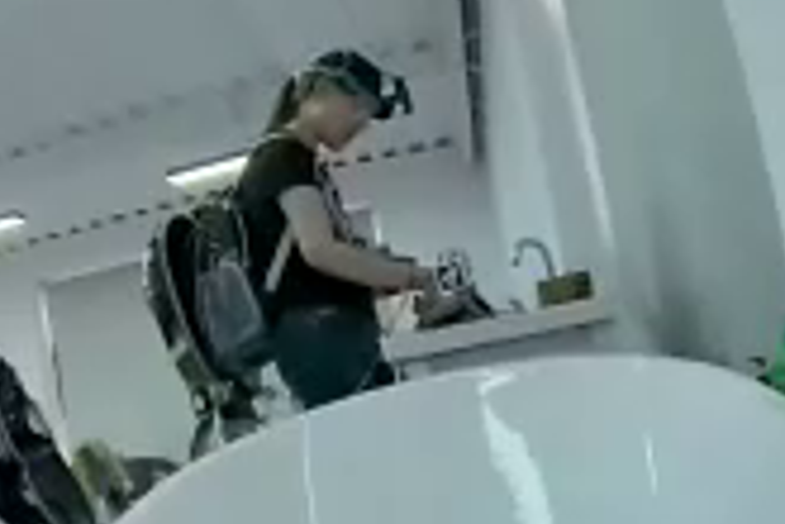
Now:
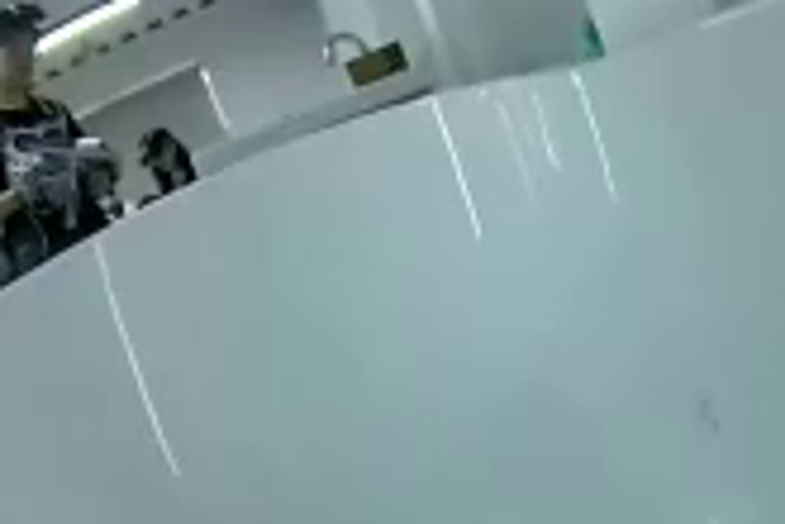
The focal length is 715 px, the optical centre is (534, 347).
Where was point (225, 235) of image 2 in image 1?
[425, 438]
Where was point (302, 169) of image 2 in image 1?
[502, 393]
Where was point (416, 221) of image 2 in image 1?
[602, 475]
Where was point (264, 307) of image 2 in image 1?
[446, 521]
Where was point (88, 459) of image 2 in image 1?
out of view
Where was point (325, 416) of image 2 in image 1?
out of view
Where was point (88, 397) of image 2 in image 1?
out of view
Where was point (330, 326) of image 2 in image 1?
out of view
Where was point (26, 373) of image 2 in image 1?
out of view
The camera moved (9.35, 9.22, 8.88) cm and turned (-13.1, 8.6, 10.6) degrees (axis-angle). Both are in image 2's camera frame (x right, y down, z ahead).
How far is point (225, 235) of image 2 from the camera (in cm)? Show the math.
Match in image 1: (425, 438)
Lens distortion: too large to triangulate
Estimated depth: about 80.6 cm
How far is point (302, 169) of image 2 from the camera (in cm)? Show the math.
Match in image 1: (502, 393)
Lens distortion: too large to triangulate
Estimated depth: about 84.6 cm
